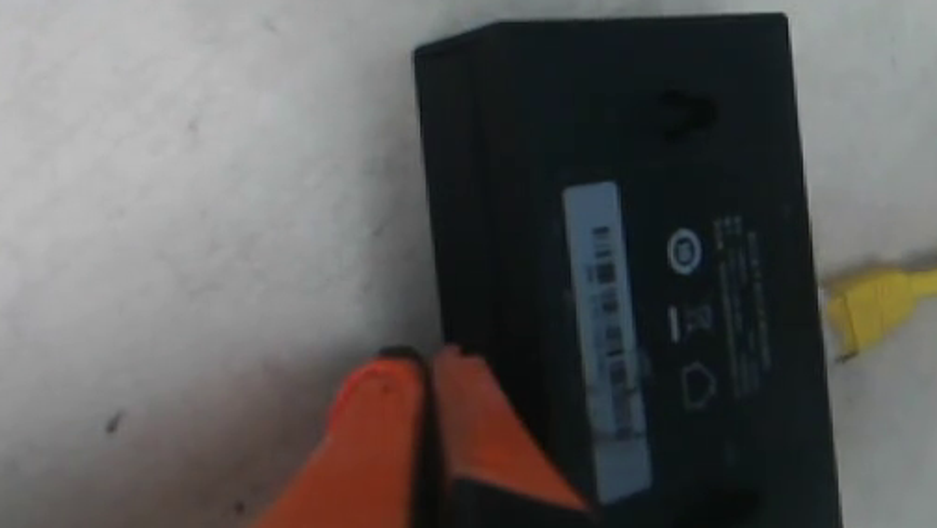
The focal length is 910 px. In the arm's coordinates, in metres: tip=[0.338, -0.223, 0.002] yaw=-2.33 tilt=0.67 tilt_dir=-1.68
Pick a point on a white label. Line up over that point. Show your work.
White label: pixel (607, 333)
Where the gripper would land: (386, 396)
Error right in the image ≈ 0.018 m
Error up in the image ≈ 0.012 m
Image right, in the arm's axes = (cos(yaw), sin(yaw)) = (cos(-2.33), sin(-2.33)) = (-0.688, -0.725)
Image up, in the arm's axes = (-sin(yaw), cos(yaw)) = (0.725, -0.688)
Move = error right * image right + error up * image up = 0.018 * (-0.688, -0.725) + 0.012 * (0.725, -0.688) = (-0.004, -0.021) m
New position = tip + move = (0.338, -0.223) + (-0.004, -0.021) = (0.334, -0.244) m
Distance to move = sqrt((-0.004)^2 + (-0.021)^2) = 0.021 m
Already lined up (within 0.02 m)? 0.021 >= 0.02, so no
